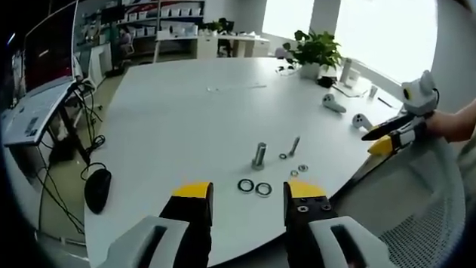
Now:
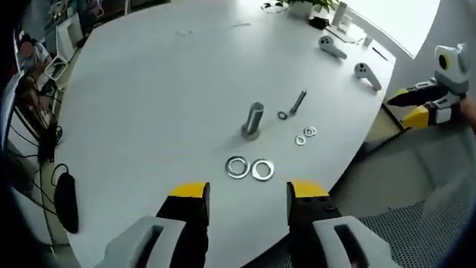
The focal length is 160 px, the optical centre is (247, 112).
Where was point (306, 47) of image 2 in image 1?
[311, 105]
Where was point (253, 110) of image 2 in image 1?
[260, 147]
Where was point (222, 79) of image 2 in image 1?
[241, 128]
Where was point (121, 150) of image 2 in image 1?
[159, 165]
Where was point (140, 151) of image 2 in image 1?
[175, 167]
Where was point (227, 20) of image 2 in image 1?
[247, 81]
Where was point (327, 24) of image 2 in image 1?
[334, 82]
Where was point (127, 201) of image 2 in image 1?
[158, 198]
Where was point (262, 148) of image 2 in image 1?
[265, 176]
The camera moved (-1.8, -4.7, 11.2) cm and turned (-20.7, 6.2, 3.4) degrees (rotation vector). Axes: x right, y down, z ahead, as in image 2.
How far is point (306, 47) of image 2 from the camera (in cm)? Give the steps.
Match in image 1: (311, 105)
Lens distortion: too large to triangulate
Depth ≈ 53.7 cm
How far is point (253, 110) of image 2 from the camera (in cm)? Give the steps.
Match in image 1: (260, 147)
Lens distortion: small
Without the rotation = (260, 147) rotated by (20.7, -6.2, -3.4) degrees = (243, 88)
Parallax in y = 88 − 110 = -22 px
Pixels from centre = 88 − 112 = -24 px
Depth = (focal length × move down − pixels from centre × move ahead) ÷ parallax = (160 × (-4.7) − (-24) × 11.2) ÷ (-22) = (-752 − (-268.8)) ÷ (-22) = -483.2 ÷ (-22) = 22.0 cm
